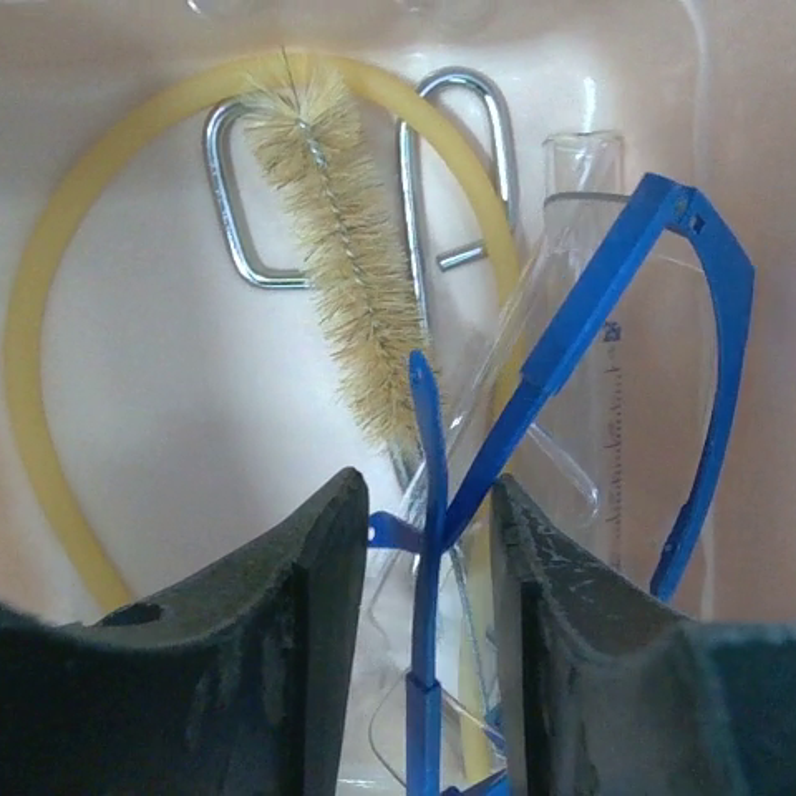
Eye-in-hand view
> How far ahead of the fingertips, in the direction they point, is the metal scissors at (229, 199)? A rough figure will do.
That'd be 7 centimeters.
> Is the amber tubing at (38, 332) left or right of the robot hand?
Should be left.
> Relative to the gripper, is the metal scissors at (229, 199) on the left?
Yes
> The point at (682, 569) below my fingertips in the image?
Yes.
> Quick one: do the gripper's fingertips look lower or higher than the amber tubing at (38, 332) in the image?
In the image, the gripper's fingertips appear lower than the amber tubing at (38, 332).
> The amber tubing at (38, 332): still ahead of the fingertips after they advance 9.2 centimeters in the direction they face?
No
